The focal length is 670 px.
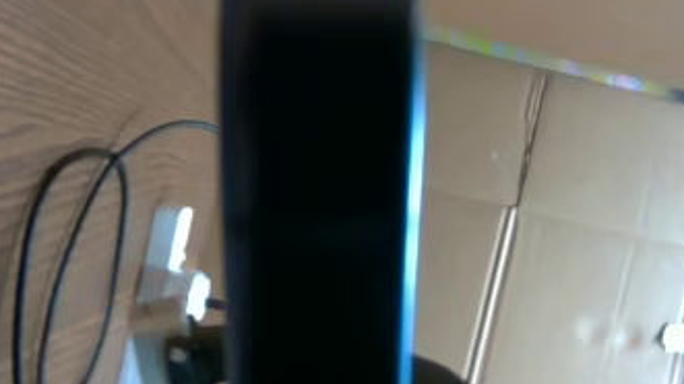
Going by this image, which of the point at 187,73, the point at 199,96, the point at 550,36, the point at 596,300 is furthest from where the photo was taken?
the point at 596,300

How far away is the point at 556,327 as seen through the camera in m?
1.04

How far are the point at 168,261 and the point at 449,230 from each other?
20.99 inches

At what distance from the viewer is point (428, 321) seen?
40.72 inches

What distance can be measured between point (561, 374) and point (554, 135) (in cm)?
36.7

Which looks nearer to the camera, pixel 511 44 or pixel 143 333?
pixel 143 333

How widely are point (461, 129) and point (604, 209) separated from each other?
0.25 metres

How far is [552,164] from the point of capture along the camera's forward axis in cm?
102.8

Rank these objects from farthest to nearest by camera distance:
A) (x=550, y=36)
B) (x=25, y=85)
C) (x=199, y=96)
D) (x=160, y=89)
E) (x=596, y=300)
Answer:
1. (x=596, y=300)
2. (x=550, y=36)
3. (x=199, y=96)
4. (x=160, y=89)
5. (x=25, y=85)

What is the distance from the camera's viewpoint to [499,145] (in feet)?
3.36

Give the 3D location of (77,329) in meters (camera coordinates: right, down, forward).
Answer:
(-0.176, 0.092, 0.442)

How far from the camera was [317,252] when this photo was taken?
0.05 m

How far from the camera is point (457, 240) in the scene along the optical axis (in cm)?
103.0

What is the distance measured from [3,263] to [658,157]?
97.2 centimetres

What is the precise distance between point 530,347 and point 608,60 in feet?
1.45

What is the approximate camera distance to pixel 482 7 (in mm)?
824

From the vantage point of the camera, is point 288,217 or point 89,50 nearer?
point 288,217

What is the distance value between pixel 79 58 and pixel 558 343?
894mm

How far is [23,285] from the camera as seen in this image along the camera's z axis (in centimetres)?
31.8

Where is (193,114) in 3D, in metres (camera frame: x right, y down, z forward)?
(-0.152, -0.079, 0.679)

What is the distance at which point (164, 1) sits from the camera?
47.3 centimetres

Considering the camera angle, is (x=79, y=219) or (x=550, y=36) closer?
(x=79, y=219)

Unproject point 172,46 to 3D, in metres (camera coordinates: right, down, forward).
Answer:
(-0.135, -0.116, 0.529)
